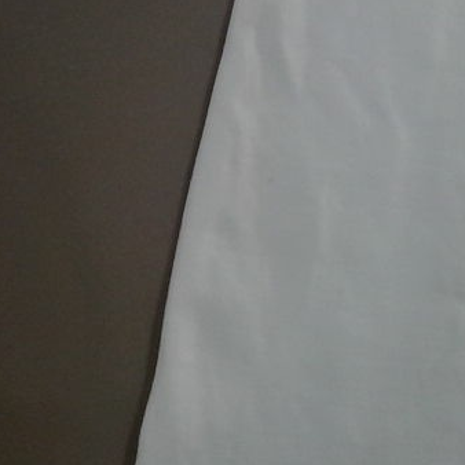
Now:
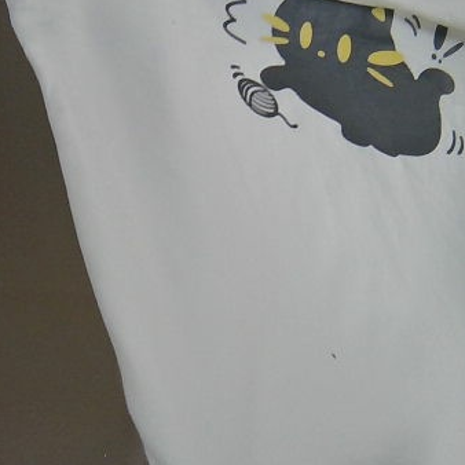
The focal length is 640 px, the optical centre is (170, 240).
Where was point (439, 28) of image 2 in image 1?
out of view
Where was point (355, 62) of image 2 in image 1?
out of view
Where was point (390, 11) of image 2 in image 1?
out of view
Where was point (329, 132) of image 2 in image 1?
out of view
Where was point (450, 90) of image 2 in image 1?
out of view
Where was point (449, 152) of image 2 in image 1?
out of view
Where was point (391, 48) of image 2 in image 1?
out of view
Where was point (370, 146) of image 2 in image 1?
out of view
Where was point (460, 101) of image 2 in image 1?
out of view
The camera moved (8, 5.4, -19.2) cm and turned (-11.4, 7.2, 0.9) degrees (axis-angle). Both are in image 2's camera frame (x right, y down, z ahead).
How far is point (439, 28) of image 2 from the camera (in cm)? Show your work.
Match in image 1: out of view, so can't triangulate
Depth ≈ 42.1 cm
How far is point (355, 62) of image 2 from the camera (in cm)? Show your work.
Match in image 1: out of view, so can't triangulate
Depth ≈ 39.3 cm
